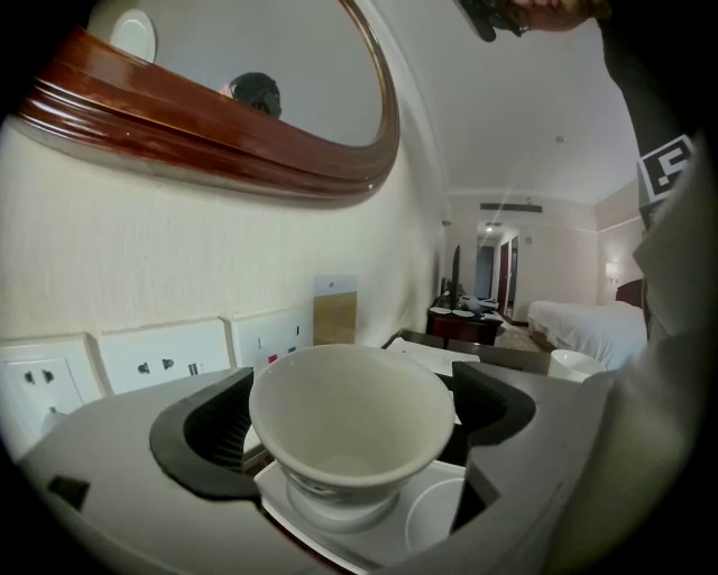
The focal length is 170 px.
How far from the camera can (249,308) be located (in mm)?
129

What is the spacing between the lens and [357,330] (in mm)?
289

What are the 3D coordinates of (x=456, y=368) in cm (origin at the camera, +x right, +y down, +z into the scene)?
(6.4, 5.3, 9.1)

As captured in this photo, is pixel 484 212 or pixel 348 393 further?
pixel 484 212

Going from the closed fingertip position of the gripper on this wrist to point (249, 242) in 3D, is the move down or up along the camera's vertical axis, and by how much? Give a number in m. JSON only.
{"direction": "up", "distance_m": 0.089}

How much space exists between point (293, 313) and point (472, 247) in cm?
434.2

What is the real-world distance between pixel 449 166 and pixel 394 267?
361.3 centimetres

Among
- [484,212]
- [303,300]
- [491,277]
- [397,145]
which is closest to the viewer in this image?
[303,300]

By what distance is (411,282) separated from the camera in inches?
23.53

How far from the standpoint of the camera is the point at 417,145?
0.64 metres

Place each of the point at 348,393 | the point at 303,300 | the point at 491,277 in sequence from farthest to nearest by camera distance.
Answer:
the point at 491,277 → the point at 303,300 → the point at 348,393

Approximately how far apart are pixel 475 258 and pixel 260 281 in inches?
172.22

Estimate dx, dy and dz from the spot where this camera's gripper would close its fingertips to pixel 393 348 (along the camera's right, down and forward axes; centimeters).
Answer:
(8.3, 9.8, 27.1)

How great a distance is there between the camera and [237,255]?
0.12m

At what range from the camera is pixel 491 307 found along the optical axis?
1032mm

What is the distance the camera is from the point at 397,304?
478 mm

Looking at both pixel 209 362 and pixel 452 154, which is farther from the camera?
pixel 452 154

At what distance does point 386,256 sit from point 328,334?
0.23 m

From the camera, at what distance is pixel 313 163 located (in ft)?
0.46

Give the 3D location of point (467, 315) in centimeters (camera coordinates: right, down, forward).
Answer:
(74.2, 20.0, 98.7)

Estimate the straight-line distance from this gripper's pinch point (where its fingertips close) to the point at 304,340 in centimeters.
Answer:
9.7

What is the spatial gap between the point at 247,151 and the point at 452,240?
13.971 ft

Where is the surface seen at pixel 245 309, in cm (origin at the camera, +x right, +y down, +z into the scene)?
(-9.1, 2.0, 12.5)

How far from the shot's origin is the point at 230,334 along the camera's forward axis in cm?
11.3

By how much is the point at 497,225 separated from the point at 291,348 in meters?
4.79

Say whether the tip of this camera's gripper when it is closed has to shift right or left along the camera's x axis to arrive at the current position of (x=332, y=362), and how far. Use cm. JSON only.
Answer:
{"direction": "left", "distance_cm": 2.2}

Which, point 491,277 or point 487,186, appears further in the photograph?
point 491,277
